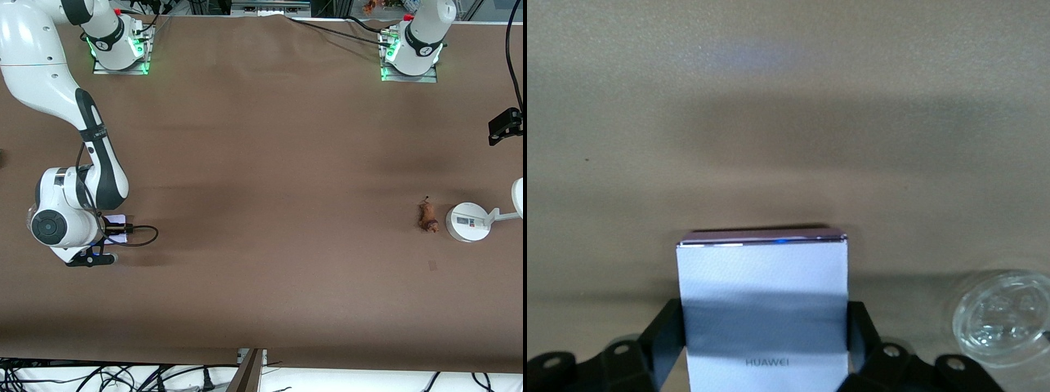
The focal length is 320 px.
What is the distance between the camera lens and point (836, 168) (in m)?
0.14

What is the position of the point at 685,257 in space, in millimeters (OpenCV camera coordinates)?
(-45, 26, 135)

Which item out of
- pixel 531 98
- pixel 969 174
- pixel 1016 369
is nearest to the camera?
pixel 531 98

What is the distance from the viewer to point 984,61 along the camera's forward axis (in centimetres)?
13.1

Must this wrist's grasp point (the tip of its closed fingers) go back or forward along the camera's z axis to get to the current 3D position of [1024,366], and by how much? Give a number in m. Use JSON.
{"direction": "forward", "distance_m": 0.024}

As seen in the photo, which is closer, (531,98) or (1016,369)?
(531,98)

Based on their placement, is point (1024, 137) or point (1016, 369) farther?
point (1016, 369)

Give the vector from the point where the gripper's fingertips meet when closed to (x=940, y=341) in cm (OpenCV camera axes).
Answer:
(9.6, 2.2, 1.4)

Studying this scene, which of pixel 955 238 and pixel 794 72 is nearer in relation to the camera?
pixel 794 72

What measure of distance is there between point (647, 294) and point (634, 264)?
0.02 m

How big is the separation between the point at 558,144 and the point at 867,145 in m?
0.13

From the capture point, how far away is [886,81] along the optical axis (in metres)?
0.13

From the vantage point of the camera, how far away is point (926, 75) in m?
0.13

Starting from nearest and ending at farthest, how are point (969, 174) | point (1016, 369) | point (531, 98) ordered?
point (531, 98) < point (969, 174) < point (1016, 369)

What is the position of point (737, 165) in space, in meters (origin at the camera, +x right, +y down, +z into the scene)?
(-0.023, -0.014, 0.139)

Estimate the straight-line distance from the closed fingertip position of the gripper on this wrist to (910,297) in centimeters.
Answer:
7.5

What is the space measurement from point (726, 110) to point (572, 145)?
0.220ft

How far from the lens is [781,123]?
0.441 feet

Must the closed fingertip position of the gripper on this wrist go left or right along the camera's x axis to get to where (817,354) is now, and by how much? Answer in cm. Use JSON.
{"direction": "right", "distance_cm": 2.3}

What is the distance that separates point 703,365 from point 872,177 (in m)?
0.12

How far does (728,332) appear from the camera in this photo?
14.1cm

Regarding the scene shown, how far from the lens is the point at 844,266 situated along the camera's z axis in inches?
5.40

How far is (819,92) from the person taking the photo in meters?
0.13

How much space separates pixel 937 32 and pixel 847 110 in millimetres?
47

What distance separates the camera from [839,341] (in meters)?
0.14

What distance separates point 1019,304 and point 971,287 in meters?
0.03

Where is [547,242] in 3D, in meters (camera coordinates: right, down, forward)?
(-0.112, 0.021, 0.145)
